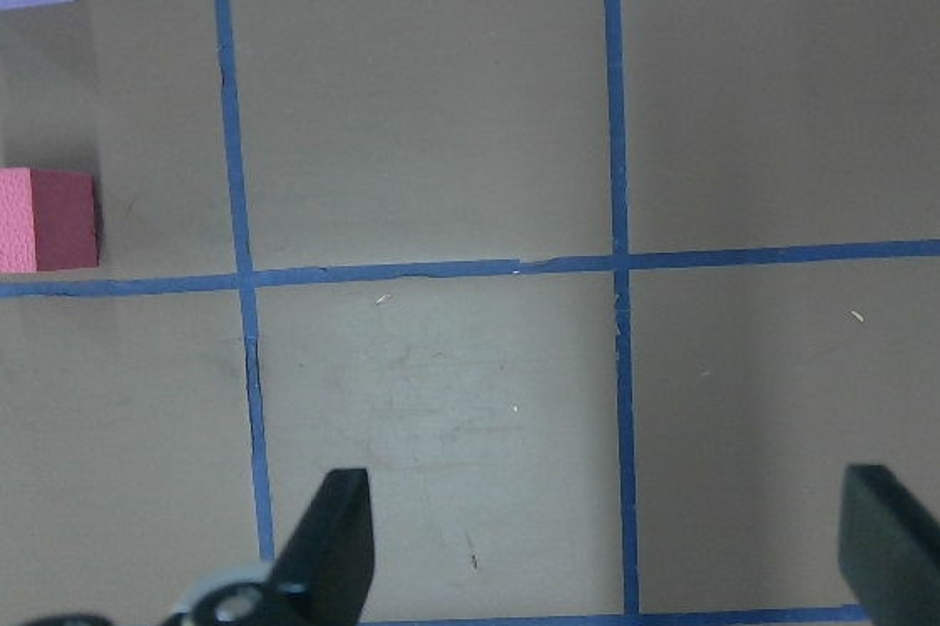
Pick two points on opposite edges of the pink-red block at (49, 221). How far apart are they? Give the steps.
Actual size ≈ 5.9 cm
Edge pixels: (49, 169), (49, 270)
Size in pixels = 270 − 169 = 101 px
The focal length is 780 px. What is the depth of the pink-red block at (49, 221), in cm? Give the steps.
Depth = focal length × actual size / size in pixels = 780 × 5.9 / 101 = 45.6 cm
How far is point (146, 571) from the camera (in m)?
0.526
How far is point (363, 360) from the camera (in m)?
0.507
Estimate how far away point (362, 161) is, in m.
0.493
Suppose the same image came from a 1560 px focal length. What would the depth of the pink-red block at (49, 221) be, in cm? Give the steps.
Depth = focal length × actual size / size in pixels = 1560 × 5.9 / 101 = 91.1 cm
